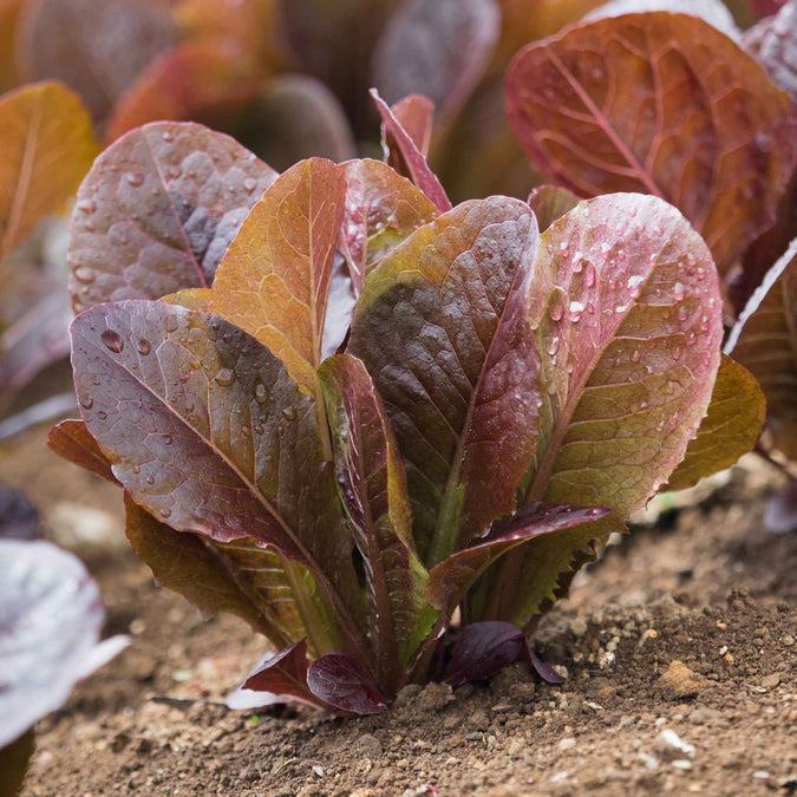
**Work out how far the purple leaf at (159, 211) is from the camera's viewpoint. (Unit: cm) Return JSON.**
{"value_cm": 41.8}

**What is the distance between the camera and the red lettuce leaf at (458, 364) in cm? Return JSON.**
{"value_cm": 37.3}

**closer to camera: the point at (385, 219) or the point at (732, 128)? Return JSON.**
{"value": "point at (385, 219)"}

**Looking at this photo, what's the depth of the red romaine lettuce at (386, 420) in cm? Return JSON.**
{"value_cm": 35.5}

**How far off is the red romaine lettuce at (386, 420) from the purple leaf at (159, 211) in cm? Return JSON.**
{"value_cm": 10.9}

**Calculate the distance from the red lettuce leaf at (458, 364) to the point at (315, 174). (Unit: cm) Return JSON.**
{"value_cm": 6.1}

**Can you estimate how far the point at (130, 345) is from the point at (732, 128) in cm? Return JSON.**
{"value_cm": 21.0}

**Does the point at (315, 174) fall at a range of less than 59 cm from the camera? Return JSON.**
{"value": true}

